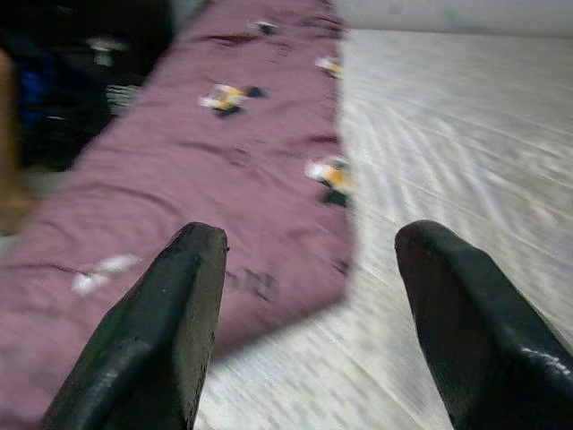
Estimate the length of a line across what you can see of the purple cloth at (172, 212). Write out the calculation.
Real span ~ 41.3 cm
Endpoints: (35, 217), (340, 207)
Span in the image = sqrt((340 - 35)**2 + (217 - 207)**2) = 305 px
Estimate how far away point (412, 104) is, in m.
0.810
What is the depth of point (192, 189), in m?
0.532
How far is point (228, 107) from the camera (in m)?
0.741
